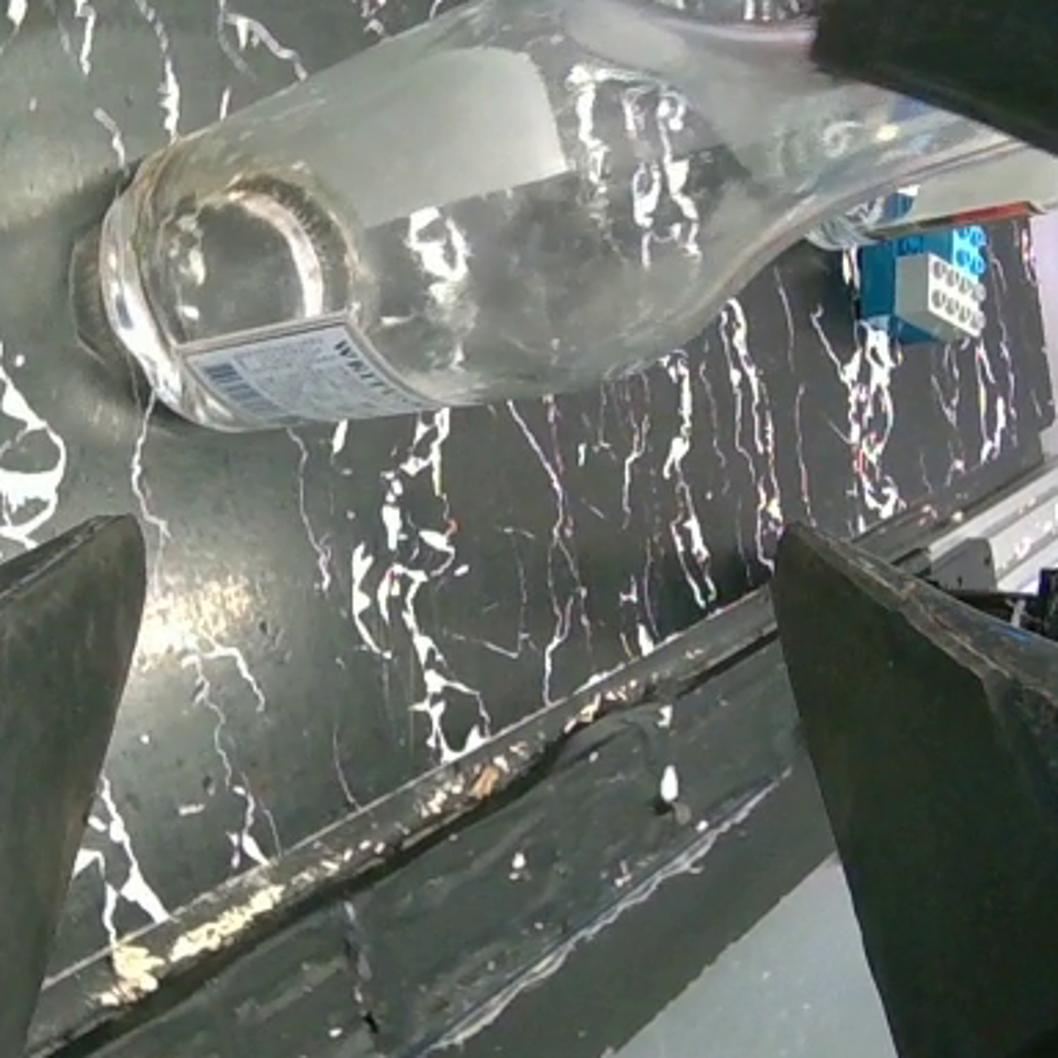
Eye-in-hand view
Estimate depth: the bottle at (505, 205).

About 8.1in

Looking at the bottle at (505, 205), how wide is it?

About 3.2in

